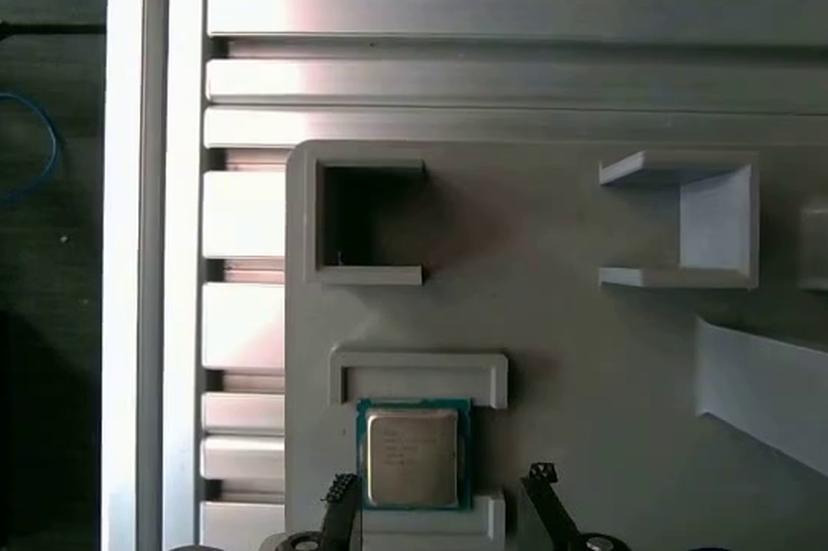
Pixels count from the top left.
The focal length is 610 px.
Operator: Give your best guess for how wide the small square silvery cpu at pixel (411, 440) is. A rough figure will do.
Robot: Probably around 3 cm.
